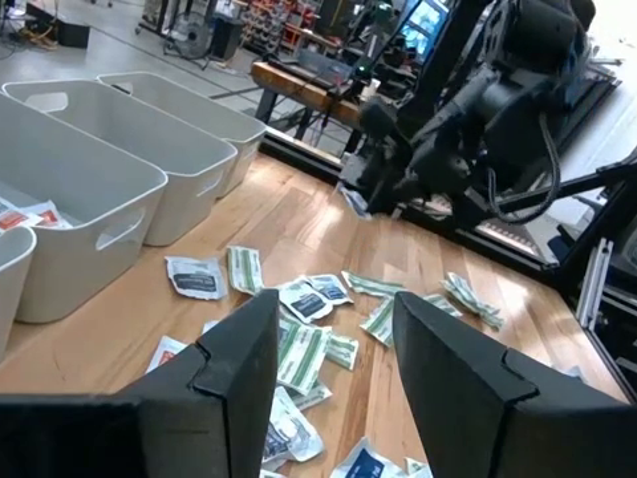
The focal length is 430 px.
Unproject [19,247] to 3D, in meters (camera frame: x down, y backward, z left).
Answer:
(0.005, -0.231, 0.167)

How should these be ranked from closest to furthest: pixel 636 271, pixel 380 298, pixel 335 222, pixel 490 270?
pixel 380 298 < pixel 335 222 < pixel 490 270 < pixel 636 271

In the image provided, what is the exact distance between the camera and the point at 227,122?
0.587 meters

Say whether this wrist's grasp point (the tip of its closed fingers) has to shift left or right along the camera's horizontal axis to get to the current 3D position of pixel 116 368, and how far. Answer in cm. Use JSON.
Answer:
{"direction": "left", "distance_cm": 13.9}

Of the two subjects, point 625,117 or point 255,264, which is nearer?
point 255,264

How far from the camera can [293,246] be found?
1.707ft

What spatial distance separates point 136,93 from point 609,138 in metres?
3.443

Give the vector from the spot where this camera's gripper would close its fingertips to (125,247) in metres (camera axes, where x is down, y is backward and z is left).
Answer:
(-0.014, -0.217, 0.155)

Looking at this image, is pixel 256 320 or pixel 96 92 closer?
pixel 256 320

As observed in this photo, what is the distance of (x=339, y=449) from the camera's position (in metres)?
0.292

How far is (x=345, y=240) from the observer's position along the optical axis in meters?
0.592

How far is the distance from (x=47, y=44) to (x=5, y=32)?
0.814 ft

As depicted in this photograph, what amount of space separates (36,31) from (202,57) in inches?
47.99

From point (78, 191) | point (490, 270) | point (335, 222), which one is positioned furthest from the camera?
point (490, 270)

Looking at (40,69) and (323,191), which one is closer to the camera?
(323,191)

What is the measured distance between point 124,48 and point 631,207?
3835 millimetres

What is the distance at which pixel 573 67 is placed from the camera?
1.228ft

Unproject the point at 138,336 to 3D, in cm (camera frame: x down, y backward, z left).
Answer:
(7.1, -30.6, 13.1)

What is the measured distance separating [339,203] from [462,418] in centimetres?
64.1

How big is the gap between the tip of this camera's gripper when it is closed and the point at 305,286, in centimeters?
34.2

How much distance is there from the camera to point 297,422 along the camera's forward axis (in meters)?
0.290

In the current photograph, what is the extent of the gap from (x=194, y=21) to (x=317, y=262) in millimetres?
3755

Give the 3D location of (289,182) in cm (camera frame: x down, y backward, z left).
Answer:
(-9.1, -69.8, 4.7)

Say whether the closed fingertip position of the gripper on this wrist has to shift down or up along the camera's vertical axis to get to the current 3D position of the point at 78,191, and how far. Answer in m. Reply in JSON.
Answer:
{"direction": "up", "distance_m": 0.063}

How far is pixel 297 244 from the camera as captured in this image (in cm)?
52.7

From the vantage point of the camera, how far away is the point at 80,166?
366 millimetres

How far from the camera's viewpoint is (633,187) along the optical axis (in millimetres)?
669
